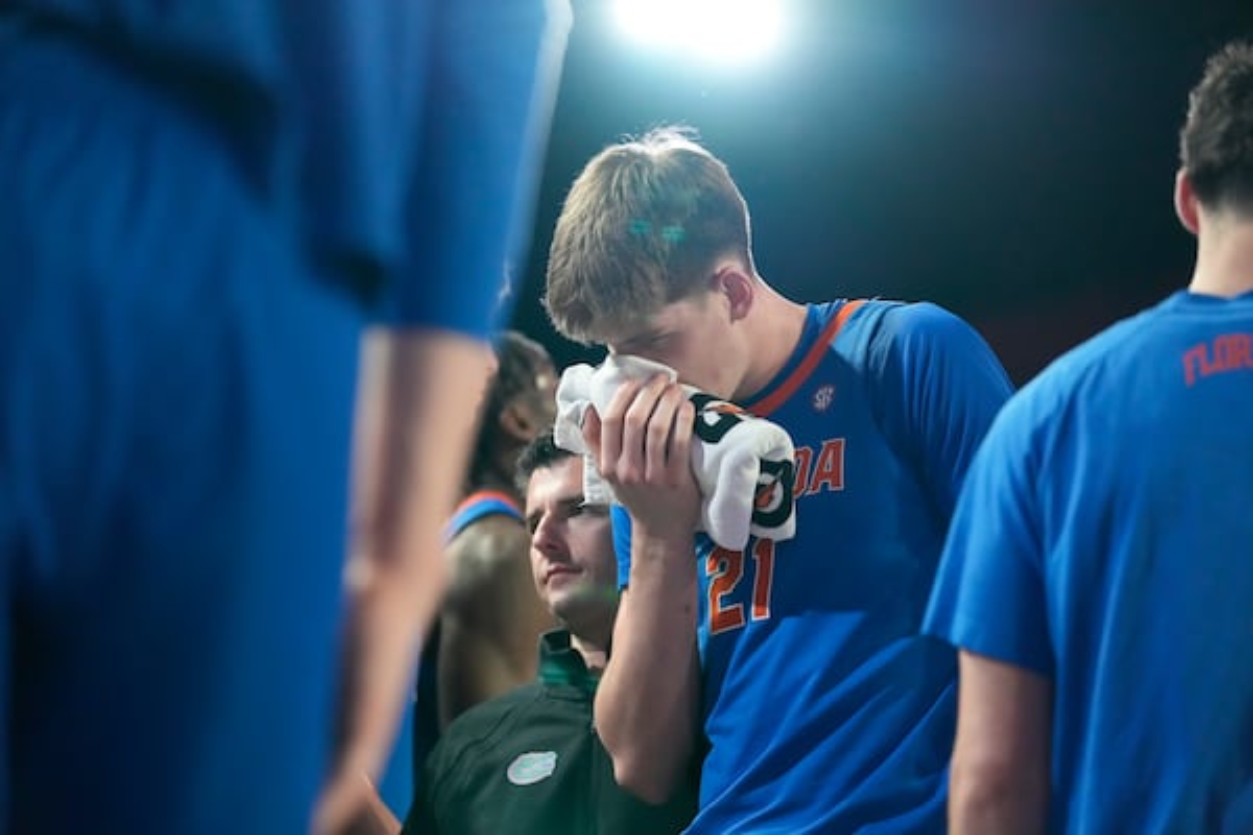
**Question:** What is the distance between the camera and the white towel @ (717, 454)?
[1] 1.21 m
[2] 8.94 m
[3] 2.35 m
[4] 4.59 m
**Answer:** 3

